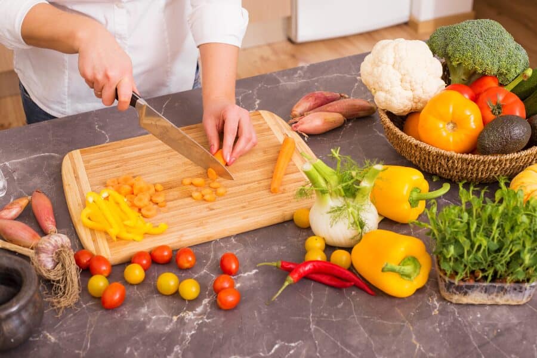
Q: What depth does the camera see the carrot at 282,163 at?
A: 1291 millimetres.
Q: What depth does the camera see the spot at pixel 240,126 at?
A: 1327 millimetres.
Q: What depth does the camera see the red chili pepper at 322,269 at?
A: 1117 millimetres.
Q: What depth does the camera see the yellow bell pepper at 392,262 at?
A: 1086 millimetres.
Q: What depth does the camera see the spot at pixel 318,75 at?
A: 1543 millimetres.
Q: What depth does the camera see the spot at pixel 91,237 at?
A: 1198 millimetres.
